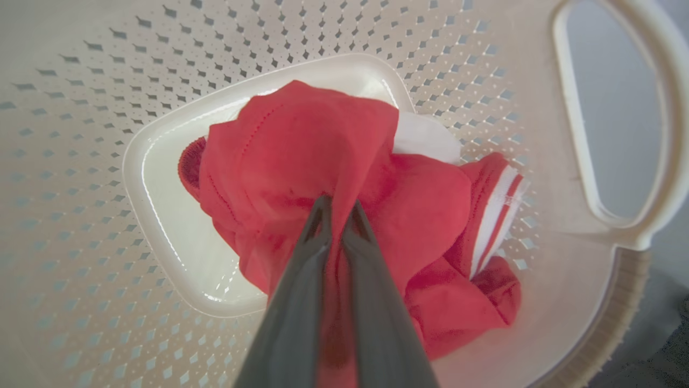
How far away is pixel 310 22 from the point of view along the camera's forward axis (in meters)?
0.17

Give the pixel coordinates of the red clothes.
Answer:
[302, 145]

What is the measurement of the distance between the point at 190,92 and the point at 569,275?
273 millimetres

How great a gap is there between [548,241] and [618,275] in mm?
37

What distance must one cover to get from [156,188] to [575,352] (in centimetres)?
29.7

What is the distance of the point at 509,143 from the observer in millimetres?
170

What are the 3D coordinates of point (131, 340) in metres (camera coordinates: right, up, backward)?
(-0.137, -0.100, -0.167)

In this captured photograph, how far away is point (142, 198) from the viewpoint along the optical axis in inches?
8.33

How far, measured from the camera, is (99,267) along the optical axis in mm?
166

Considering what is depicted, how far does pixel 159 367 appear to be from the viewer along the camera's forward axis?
169mm

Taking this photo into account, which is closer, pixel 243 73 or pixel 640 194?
pixel 640 194

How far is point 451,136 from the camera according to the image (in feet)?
0.72

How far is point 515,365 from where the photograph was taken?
0.440ft

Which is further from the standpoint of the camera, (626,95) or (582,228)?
(582,228)

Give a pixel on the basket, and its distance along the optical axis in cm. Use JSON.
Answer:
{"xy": [619, 236], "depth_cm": 12.0}

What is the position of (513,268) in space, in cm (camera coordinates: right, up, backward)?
(11.6, -5.5, -17.8)

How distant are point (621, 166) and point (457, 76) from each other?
0.357 feet

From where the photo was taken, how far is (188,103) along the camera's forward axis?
0.21 m

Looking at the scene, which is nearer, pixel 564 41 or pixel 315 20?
pixel 564 41
